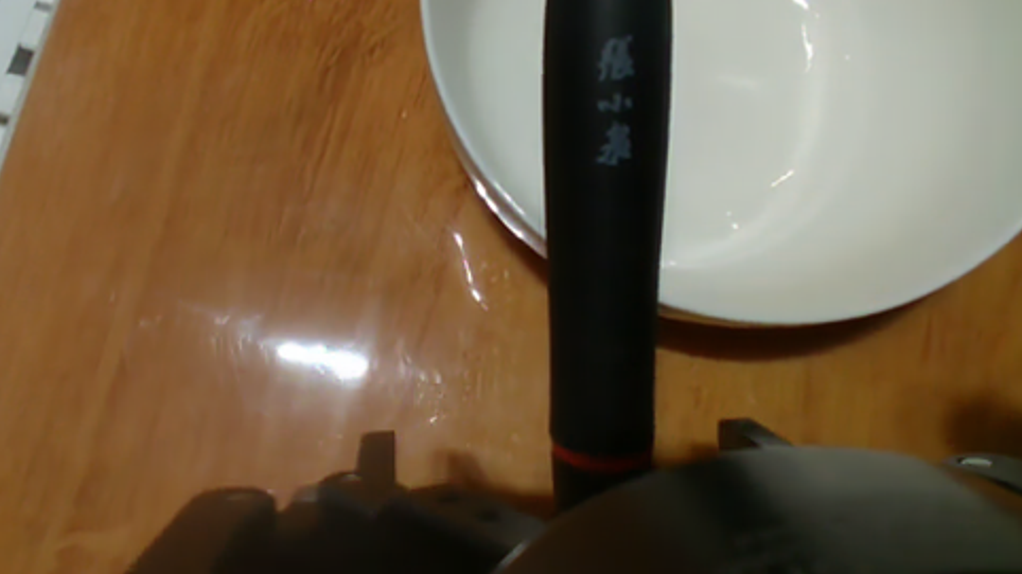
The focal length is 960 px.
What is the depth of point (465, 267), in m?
0.331
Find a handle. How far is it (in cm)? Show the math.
Location: (605, 56)
Edges: (547, 170), (665, 174)
Span in pixels = sqrt((665 - 547)^2 + (174 - 170)^2) = 118 px
Actual span: about 2.4 cm
Depth = focal length * actual span / span in pixels = 960 * 2.4 / 118 = 19.5 cm
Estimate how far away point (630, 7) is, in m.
0.184
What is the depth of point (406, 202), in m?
0.337
